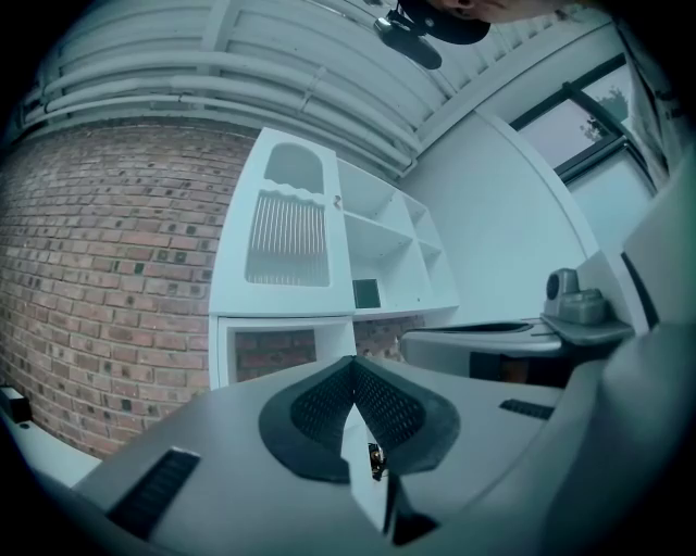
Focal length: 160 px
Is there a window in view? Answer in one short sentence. Yes, there is a dark-framed window at the upper right.
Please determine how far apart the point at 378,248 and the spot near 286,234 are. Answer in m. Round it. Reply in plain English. That's roughly 0.49 m.
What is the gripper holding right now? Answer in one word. Nothing
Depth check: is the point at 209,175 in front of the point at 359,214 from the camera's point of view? Yes.
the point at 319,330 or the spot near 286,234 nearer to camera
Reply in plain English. The spot near 286,234.
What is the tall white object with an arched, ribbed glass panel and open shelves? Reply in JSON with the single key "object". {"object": "cabinet"}
